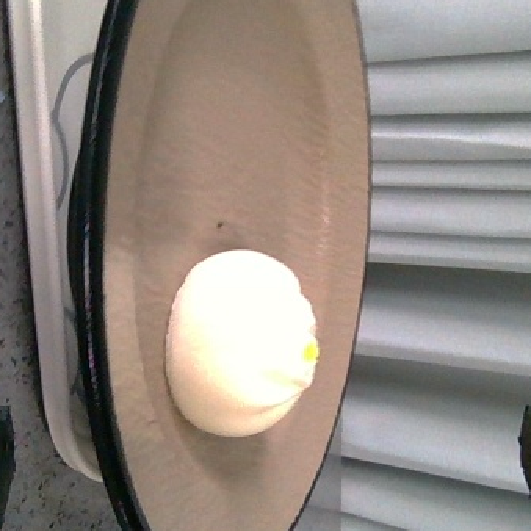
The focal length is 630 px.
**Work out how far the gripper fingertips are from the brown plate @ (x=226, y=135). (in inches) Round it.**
6 inches.

